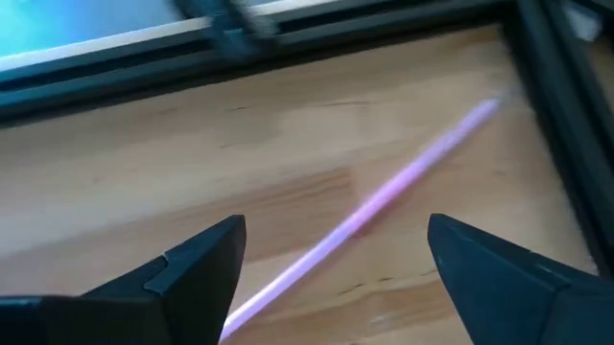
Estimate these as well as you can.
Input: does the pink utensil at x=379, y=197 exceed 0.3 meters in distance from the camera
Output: no
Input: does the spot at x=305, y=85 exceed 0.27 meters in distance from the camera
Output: no
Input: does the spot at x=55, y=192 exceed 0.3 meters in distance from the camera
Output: no
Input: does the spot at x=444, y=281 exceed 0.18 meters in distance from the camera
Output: no
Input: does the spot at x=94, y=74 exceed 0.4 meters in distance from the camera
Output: no
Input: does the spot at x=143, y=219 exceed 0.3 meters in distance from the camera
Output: no
